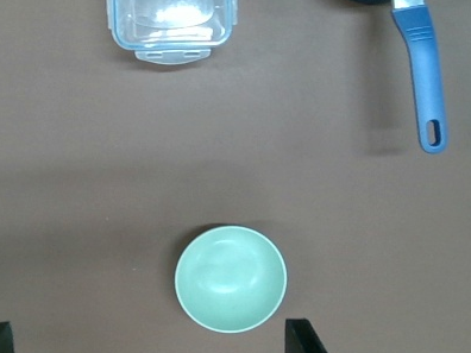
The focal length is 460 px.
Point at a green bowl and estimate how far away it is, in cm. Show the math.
Position in the image: (231, 278)
Endpoints: (175, 279), (286, 279)
Size in the image = 286 - 175 = 111 px
Physical size: about 14.3 cm
Depth = focal length * physical size / size in the image = 460 * 14.3 / 111 = 59.3 cm
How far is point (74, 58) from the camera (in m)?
0.575
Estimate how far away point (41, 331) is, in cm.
61.8
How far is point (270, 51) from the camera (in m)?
0.580
